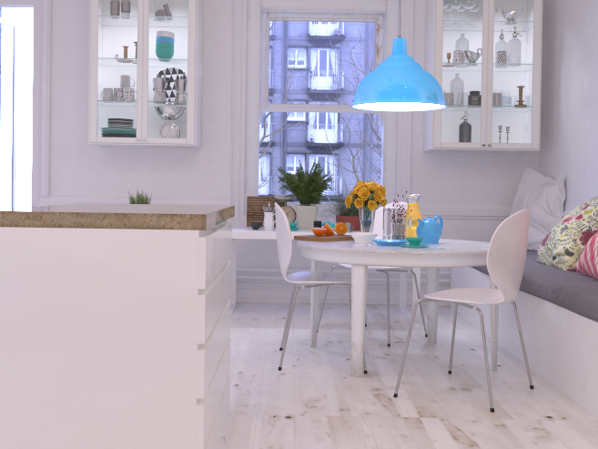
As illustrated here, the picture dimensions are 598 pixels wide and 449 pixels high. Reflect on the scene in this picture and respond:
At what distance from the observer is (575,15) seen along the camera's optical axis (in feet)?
18.9

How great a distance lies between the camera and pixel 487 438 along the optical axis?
3.05 metres

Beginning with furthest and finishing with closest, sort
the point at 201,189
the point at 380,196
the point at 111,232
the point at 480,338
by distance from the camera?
the point at 201,189 → the point at 480,338 → the point at 380,196 → the point at 111,232

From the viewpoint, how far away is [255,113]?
6.55m

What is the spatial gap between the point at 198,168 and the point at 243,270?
2.96ft

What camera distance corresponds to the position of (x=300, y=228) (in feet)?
19.6

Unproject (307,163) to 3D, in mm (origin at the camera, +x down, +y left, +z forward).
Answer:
(-748, -99, 9862)

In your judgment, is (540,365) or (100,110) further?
(100,110)

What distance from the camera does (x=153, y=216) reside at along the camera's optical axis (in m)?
2.27

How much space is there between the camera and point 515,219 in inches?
138

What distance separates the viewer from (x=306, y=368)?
13.6 ft

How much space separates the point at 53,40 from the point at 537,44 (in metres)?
3.82

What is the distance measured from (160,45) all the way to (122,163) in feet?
3.42

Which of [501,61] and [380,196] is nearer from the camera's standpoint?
[380,196]

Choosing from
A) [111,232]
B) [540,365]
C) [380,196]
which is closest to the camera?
[111,232]

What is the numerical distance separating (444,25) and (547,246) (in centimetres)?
213

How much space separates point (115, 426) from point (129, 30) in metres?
4.36

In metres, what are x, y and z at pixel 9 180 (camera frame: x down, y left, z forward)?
(-0.41, 2.71, 7.48)

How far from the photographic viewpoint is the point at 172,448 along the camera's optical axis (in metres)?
2.30

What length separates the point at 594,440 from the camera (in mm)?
3053

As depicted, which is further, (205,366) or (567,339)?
(567,339)

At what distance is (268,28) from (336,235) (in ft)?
8.61

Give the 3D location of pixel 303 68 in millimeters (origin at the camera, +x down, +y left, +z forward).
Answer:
(-1288, -37, 6642)
